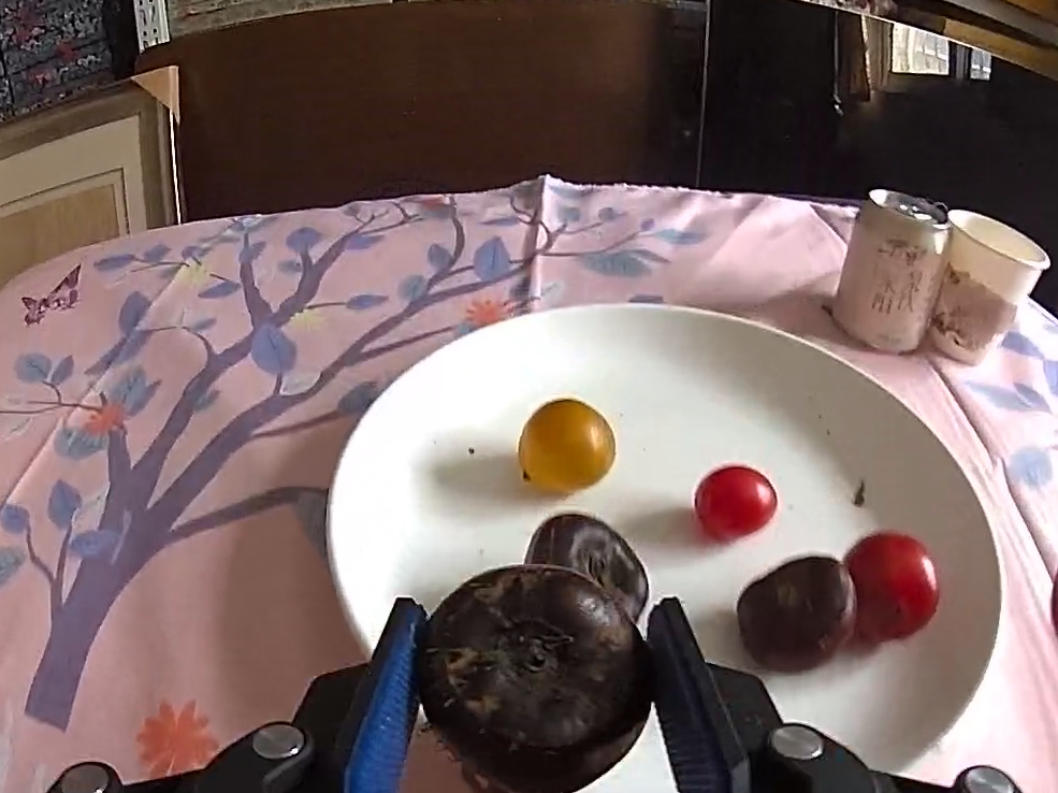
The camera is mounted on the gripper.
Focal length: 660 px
<question>With the origin at the yellow-orange tomato near x=566, y=444 and x increasing to the right in the image, is the small cherry tomato near x=735, y=503's x coordinate negative or positive?</question>
<answer>positive</answer>
<question>If a line-scan sensor read this frame column by column starting from the left edge, which would it capture first, the small cherry tomato near x=735, y=503 or the yellow-orange tomato near x=566, y=444?</question>
<answer>the yellow-orange tomato</answer>
